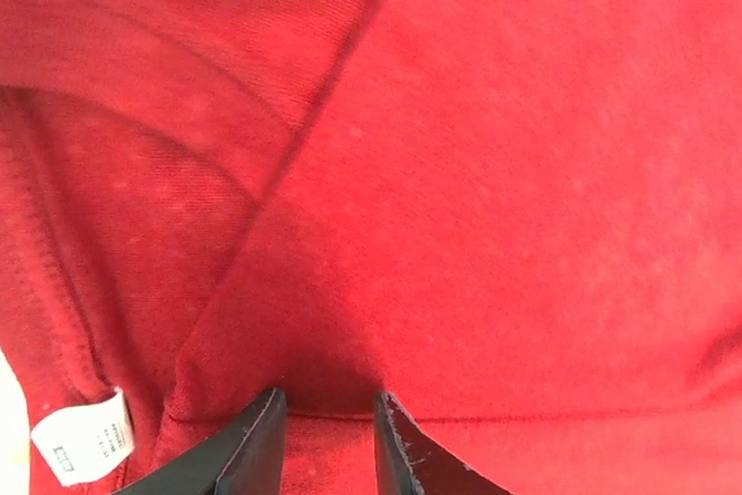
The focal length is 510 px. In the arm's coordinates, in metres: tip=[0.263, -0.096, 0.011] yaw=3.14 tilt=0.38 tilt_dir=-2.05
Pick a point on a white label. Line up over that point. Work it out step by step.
White label: at (83, 441)
Where the gripper would land: (327, 398)
Gap right in the image ≈ -0.065 m
Gap up in the image ≈ 0.001 m
Image right, in the arm's axes = (cos(yaw), sin(yaw)) = (cos(3.14), sin(3.14)) = (-1.000, 0.002)
Image up, in the arm's axes = (-sin(yaw), cos(yaw)) = (-0.002, -1.000)
Move = gap right * image right + gap up * image up = -0.065 * (-1.000, 0.002) + 0.001 * (-0.002, -1.000) = (0.065, -0.001) m
New position = tip + move = (0.263, -0.096) + (0.065, -0.001) = (0.328, -0.097) m
Distance to move = sqrt(0.065^2 + (-0.001)^2) = 0.065 m
Lined up before the move (within 0.02 m)? 0.065 >= 0.02, so no
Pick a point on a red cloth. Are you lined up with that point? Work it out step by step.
Red cloth: at (483, 210)
Where the gripper would land: (327, 398)
Gap right in the image ≈ 0.042 m
Gap up in the image ≈ 0.054 m
Image right, in the arm's axes = (cos(yaw), sin(yaw)) = (cos(3.14), sin(3.14)) = (-1.000, 0.002)
Image up, in the arm's axes = (-sin(yaw), cos(yaw)) = (-0.002, -1.000)
Move = gap right * image right + gap up * image up = 0.042 * (-1.000, 0.002) + 0.054 * (-0.002, -1.000) = (-0.042, -0.054) m
New position = tip + move = (0.263, -0.096) + (-0.042, -0.054) = (0.221, -0.150) m
Distance to move = sqrt((-0.042)^2 + (-0.054)^2) = 0.068 m
Lined up (within 0.02 m)? 0.068 >= 0.02, so no
